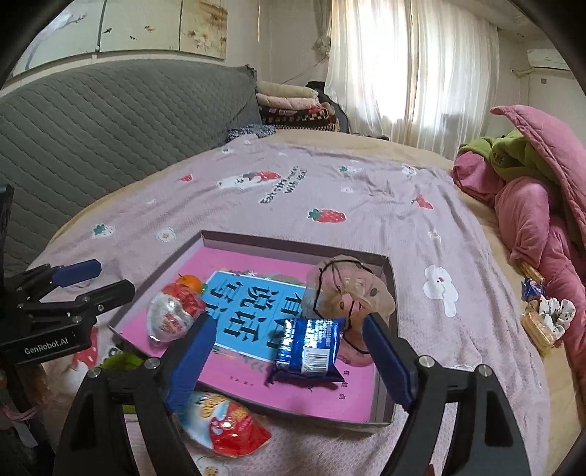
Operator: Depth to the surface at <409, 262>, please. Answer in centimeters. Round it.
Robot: 33 cm
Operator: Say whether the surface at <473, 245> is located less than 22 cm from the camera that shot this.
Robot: no
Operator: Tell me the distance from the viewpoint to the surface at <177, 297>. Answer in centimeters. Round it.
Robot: 21 cm
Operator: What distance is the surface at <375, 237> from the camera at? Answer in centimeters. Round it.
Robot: 39 cm
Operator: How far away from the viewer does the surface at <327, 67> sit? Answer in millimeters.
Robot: 1872 mm
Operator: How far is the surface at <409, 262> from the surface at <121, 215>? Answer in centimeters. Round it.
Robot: 65 cm
